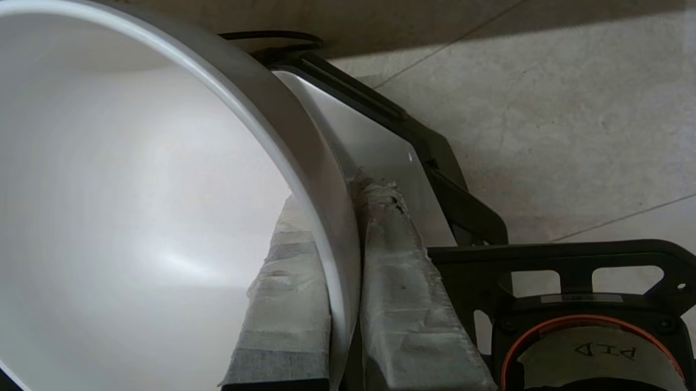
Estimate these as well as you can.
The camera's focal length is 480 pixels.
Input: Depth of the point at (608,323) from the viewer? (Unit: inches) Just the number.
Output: 10.3
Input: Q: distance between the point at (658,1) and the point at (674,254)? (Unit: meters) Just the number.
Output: 0.459
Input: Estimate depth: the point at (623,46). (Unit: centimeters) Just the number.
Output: 63.0
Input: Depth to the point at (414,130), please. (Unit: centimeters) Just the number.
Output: 52.3
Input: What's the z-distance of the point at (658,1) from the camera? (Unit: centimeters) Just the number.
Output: 60.3
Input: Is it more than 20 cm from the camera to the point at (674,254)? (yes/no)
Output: Yes
